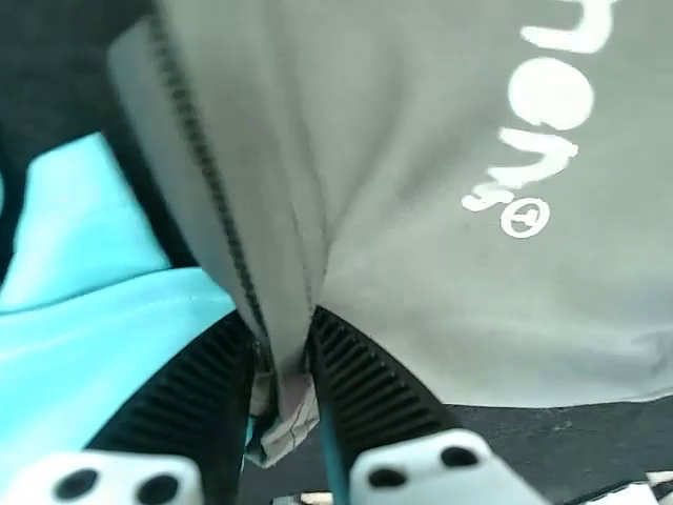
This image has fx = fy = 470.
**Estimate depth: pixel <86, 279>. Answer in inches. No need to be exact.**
Around 5 in.

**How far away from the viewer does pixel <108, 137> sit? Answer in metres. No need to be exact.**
Around 0.11 m.

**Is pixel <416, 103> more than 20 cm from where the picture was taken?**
No.

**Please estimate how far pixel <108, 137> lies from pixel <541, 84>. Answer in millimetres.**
Around 105 mm.

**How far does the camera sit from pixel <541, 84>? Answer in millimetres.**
Around 117 mm.

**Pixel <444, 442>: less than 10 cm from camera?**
Yes.

